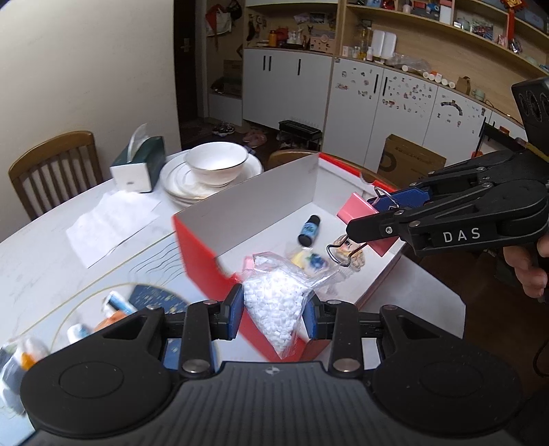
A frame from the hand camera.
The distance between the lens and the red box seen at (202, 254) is 10 inches.
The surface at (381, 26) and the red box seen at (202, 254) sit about 88 inches from each other.
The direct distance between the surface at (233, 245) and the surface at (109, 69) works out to 42 inches.
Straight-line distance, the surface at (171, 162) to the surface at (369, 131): 66 inches.
